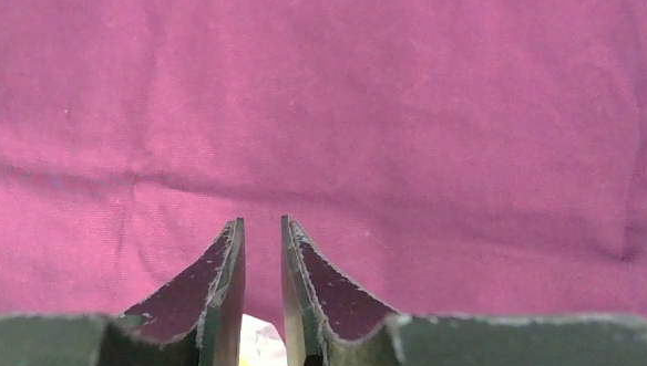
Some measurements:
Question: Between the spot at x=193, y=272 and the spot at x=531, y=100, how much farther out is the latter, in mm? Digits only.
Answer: 161

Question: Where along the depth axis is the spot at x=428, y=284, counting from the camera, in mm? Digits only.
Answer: 248

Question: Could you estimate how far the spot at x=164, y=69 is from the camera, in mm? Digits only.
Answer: 260

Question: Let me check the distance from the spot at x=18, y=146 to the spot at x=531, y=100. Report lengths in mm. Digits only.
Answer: 282

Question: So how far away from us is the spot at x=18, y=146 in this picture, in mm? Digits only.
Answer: 255

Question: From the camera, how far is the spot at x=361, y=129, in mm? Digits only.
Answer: 257

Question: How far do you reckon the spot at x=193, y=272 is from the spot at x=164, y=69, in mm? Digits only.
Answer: 192

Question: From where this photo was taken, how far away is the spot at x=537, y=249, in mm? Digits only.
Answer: 251

